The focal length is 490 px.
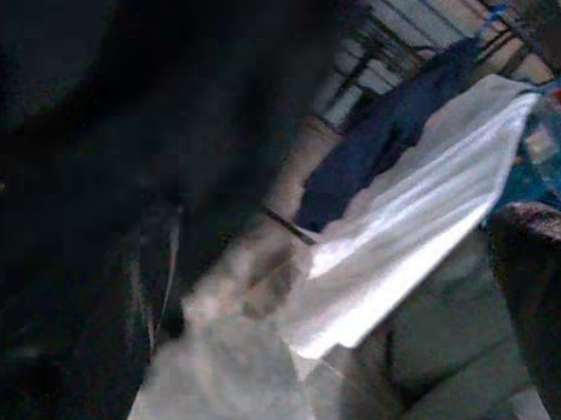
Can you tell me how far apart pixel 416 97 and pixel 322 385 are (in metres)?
0.687

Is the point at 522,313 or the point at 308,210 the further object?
the point at 308,210

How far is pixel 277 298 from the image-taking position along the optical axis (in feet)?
3.953

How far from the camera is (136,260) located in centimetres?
7.6

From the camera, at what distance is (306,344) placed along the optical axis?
2.909ft

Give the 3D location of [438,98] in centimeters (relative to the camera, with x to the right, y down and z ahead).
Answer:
(25.0, -17.7, 76.4)

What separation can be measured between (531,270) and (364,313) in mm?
764

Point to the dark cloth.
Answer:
(52, 165)

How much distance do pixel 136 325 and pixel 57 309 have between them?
17 millimetres

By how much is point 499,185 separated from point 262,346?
2.027ft

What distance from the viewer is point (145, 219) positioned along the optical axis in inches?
3.20

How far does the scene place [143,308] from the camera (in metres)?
0.080

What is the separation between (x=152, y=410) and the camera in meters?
0.875

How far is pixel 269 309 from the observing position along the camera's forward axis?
3.828 feet

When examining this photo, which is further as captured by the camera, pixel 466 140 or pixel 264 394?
pixel 264 394

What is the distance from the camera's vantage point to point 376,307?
81.7 cm

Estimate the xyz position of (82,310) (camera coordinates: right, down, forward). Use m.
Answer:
(-0.025, 0.013, 0.064)
